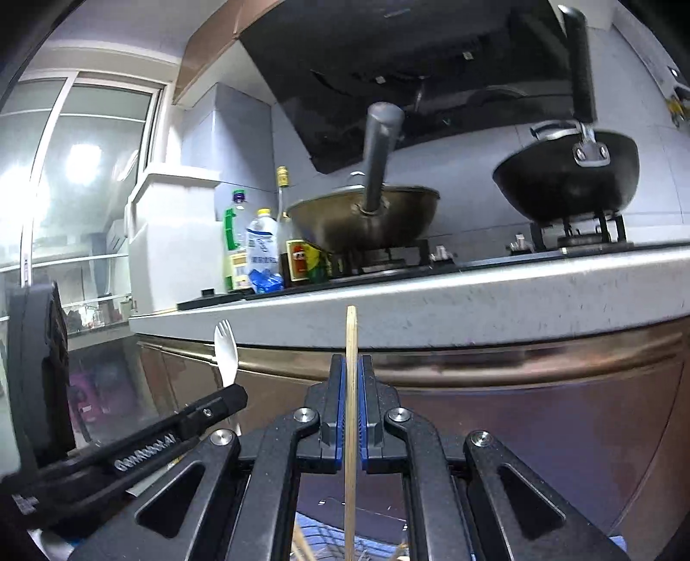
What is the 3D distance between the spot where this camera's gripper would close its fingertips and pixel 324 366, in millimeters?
112

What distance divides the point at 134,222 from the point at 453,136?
95.2 centimetres

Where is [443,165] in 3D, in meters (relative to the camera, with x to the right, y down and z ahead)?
(0.266, -0.368, 0.665)

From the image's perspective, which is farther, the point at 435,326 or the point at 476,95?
the point at 476,95

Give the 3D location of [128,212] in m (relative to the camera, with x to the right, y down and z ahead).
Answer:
(-0.658, -0.241, 0.553)

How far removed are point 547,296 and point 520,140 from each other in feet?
2.244

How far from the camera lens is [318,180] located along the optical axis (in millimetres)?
874

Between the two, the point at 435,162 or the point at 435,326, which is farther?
the point at 435,162

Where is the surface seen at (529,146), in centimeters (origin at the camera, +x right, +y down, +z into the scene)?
(25.2, -20.8, 27.0)

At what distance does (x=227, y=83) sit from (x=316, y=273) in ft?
2.781

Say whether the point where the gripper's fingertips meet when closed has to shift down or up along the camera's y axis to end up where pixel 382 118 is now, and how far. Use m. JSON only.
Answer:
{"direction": "up", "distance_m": 0.184}

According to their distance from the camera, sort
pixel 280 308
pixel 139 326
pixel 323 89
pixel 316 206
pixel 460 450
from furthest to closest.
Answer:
1. pixel 323 89
2. pixel 139 326
3. pixel 316 206
4. pixel 280 308
5. pixel 460 450

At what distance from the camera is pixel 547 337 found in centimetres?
13.7

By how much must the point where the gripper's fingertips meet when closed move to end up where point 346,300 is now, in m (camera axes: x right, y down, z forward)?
(-0.005, -0.032, 0.076)

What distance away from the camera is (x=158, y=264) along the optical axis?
0.476m

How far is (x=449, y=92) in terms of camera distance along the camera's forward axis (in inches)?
20.08

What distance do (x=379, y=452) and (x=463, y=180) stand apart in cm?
74.5

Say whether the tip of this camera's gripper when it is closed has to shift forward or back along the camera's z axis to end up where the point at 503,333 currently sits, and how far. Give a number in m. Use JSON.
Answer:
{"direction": "forward", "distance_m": 0.022}

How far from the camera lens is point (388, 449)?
0.237ft

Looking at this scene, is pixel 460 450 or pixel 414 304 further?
pixel 414 304

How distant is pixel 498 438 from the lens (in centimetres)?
16.6

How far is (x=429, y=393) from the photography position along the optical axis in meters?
0.190

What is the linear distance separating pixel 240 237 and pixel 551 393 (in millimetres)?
645

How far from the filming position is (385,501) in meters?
0.223

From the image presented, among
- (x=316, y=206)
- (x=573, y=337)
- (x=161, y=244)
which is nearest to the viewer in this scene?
(x=573, y=337)

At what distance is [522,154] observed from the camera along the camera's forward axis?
29.0 centimetres

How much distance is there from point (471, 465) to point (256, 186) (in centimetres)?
100.5
